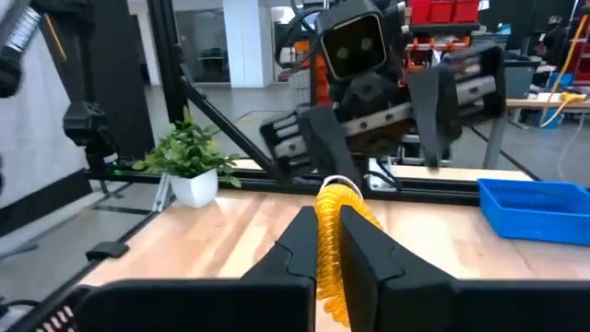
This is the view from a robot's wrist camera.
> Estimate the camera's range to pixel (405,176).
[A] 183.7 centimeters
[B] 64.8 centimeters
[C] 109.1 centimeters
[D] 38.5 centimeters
B
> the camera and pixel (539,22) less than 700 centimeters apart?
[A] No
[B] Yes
B
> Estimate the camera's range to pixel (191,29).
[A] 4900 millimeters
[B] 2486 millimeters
A
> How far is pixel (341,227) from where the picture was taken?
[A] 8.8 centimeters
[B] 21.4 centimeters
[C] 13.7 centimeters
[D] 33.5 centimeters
A
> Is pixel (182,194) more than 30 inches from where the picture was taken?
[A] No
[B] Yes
A
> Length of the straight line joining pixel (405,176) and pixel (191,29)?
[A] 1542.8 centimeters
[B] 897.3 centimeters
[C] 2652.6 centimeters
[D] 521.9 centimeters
D
